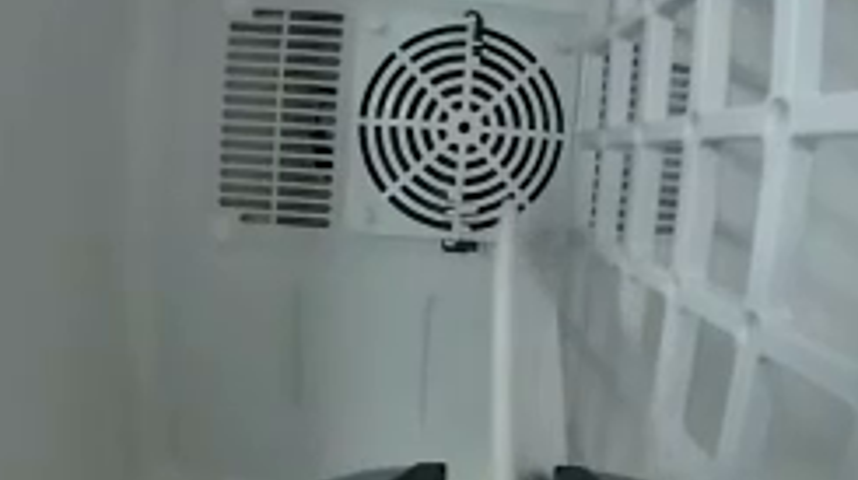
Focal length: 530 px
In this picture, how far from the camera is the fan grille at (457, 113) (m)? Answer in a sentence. The camera is separated from the fan grille at (457, 113) by 0.191 metres.
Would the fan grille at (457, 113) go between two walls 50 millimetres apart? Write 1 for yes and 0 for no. 0
